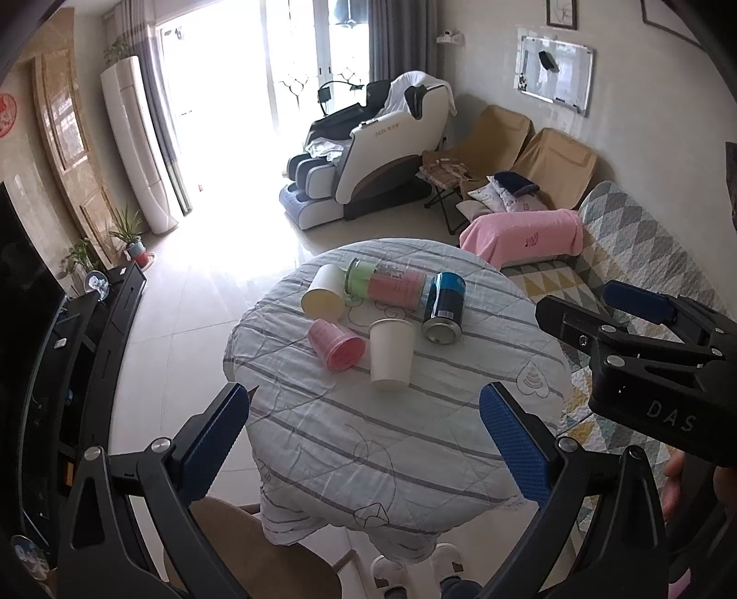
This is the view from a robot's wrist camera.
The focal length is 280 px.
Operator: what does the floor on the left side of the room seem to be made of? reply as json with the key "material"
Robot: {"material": "tile"}
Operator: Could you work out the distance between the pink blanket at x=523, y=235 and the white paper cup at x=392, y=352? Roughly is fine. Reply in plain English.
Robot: Straight-line distance, the pink blanket at x=523, y=235 to the white paper cup at x=392, y=352: 34in.
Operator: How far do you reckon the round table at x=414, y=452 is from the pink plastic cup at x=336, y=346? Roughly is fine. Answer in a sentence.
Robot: The Euclidean distance from the round table at x=414, y=452 to the pink plastic cup at x=336, y=346 measures 7in.
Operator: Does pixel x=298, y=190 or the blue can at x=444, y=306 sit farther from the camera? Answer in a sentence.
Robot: Out of pixel x=298, y=190 and the blue can at x=444, y=306, the one further from the camera is pixel x=298, y=190.
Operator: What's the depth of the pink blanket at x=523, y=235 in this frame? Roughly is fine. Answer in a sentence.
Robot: Measured from the camera, the pink blanket at x=523, y=235 is 37in away.
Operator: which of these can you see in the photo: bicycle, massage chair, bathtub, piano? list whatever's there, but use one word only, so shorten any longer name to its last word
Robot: chair
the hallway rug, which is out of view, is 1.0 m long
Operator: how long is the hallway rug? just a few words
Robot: 1.0 m long
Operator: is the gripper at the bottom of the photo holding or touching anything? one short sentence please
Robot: no, its jaws are open and empty.
